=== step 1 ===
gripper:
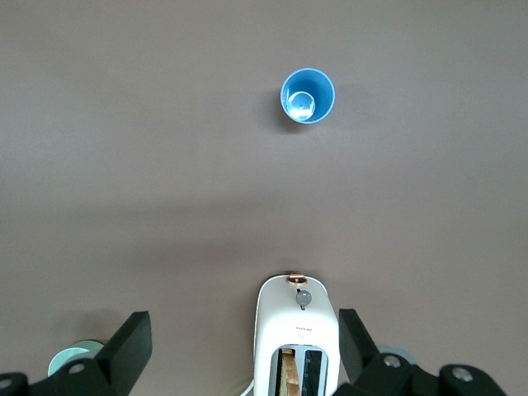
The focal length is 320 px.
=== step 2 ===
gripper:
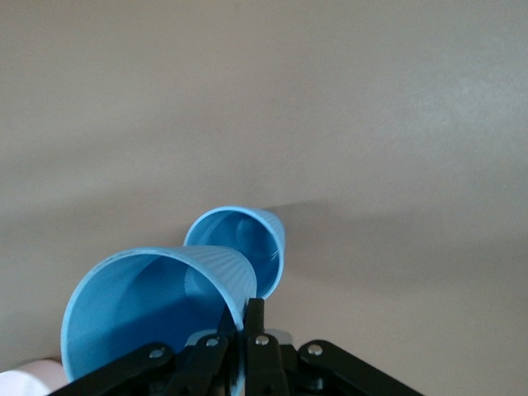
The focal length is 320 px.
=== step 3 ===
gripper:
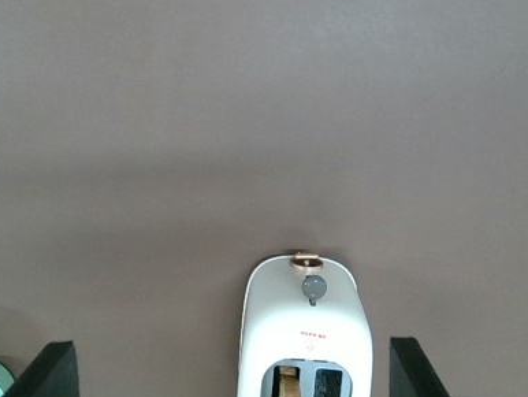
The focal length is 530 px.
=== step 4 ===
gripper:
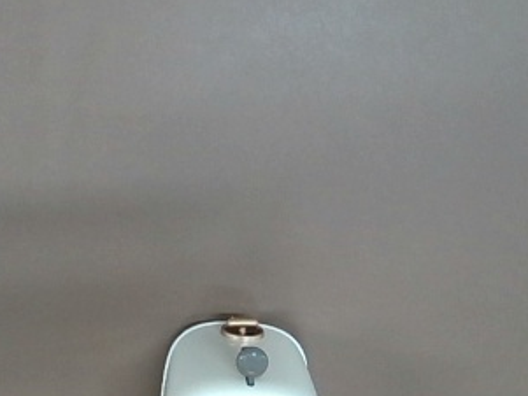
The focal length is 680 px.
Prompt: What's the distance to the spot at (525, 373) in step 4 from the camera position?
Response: 0.690 metres

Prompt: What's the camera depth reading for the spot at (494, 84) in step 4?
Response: 0.642 metres

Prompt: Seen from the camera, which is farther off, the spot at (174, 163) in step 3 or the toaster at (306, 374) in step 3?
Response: the spot at (174, 163) in step 3

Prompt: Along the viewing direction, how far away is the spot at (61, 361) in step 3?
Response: 0.142 metres

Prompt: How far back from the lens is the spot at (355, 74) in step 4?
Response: 0.632 metres

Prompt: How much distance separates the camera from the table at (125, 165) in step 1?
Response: 0.610 metres

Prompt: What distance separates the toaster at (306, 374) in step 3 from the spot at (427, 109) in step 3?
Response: 0.328 metres

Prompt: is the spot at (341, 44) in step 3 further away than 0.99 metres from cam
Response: no

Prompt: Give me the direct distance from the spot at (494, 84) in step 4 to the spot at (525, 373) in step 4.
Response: 0.283 metres

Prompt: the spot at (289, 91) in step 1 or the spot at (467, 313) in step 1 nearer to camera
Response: the spot at (289, 91) in step 1

